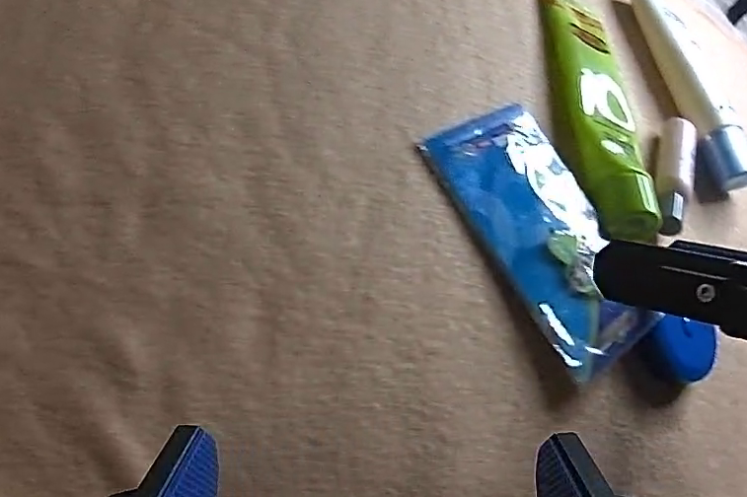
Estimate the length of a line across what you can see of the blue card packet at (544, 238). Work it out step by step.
Real size ≈ 11.4 cm
Endpoints: (467, 120), (620, 355)
Apparent size = √((620 − 467)² + (355 − 120)²) = 280 px
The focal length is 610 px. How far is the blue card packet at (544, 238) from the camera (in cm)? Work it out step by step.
Depth = focal length × real size ÷ apparent size = 610 × 11.4 ÷ 280 = 24.8 cm
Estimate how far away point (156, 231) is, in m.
0.173
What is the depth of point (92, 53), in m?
0.182
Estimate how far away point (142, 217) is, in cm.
17.2
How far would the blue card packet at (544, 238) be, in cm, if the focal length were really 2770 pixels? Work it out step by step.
Depth = focal length × real size ÷ apparent size = 2770 × 11.4 ÷ 280 = 112.8 cm
